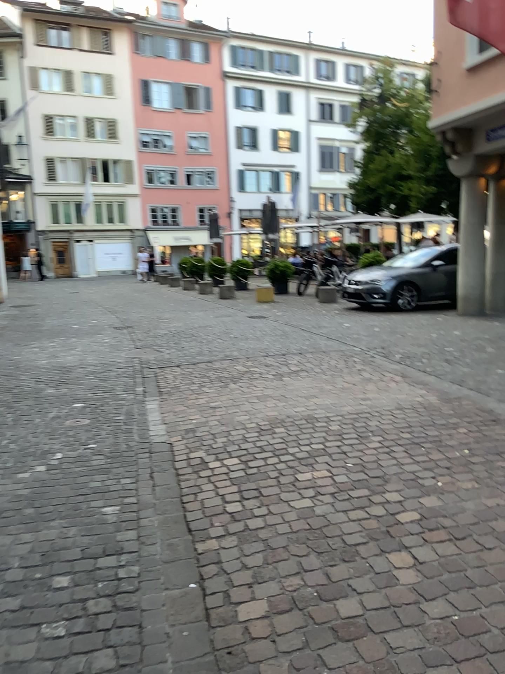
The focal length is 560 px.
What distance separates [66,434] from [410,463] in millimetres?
2609

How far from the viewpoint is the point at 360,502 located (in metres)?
2.87

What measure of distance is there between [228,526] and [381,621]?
3.20 ft

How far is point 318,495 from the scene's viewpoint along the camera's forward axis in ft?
9.86

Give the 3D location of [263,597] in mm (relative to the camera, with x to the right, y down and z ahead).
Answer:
(45, 1044, 2170)

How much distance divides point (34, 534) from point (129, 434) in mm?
1587

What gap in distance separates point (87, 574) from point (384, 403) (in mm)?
2946

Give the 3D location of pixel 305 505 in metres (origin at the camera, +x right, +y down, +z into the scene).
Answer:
(0.28, 0.92, 2.90)

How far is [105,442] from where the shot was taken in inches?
163

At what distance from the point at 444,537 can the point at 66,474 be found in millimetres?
2299

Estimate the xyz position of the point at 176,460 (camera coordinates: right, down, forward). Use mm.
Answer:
(-505, 879, 3738)

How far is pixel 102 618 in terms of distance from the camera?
211cm

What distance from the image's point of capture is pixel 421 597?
207 centimetres

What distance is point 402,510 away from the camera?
2.74 meters

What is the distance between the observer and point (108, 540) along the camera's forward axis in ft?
8.84

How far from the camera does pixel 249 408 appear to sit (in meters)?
4.78

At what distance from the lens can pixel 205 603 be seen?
7.15 feet
